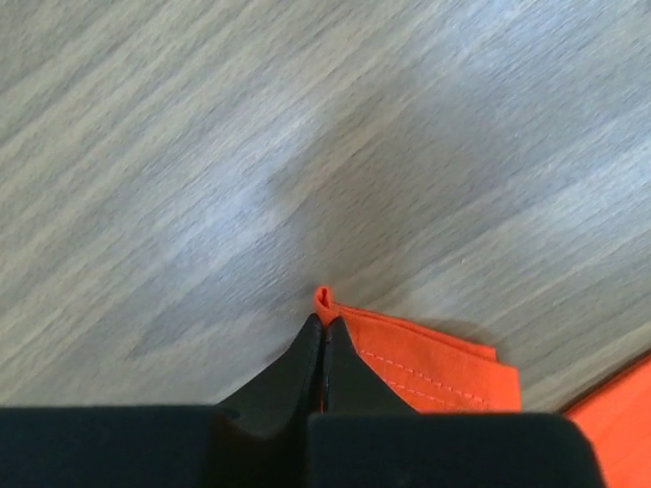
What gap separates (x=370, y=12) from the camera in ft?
0.423

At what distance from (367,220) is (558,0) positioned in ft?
0.258

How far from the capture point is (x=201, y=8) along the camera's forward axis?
132 mm

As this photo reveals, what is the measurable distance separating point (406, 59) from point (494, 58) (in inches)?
0.96

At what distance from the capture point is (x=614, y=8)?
0.124 meters

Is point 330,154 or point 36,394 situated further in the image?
point 36,394

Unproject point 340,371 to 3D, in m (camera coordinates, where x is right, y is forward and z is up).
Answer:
(0.003, 0.095, -0.026)

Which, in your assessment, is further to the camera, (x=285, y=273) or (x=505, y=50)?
(x=285, y=273)

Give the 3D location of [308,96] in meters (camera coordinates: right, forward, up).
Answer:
(-0.005, 0.136, 0.042)

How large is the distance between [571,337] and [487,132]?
7.4 centimetres

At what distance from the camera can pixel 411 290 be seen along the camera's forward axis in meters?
0.150

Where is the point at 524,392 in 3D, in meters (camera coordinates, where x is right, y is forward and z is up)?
(0.070, 0.158, -0.052)

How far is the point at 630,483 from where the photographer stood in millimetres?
161

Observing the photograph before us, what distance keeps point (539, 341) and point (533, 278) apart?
0.076 feet

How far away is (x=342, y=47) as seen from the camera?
0.432ft

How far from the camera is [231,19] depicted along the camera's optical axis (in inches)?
5.19

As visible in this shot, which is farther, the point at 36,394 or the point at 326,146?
the point at 36,394

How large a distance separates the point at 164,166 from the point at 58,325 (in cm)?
6.9

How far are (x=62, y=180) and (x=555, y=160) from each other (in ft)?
0.490

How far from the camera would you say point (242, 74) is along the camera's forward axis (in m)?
0.136

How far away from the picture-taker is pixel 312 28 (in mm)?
131
